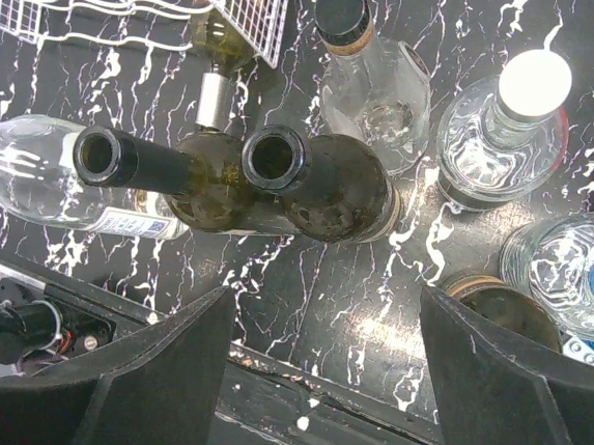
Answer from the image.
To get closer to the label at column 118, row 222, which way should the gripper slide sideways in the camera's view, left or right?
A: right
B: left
B
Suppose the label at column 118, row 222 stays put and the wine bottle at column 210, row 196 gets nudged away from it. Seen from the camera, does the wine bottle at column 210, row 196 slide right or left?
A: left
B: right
B
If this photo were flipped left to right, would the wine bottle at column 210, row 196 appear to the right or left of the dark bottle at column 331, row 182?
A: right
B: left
A
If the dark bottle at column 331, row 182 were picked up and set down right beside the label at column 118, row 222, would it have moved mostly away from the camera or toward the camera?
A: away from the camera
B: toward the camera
A
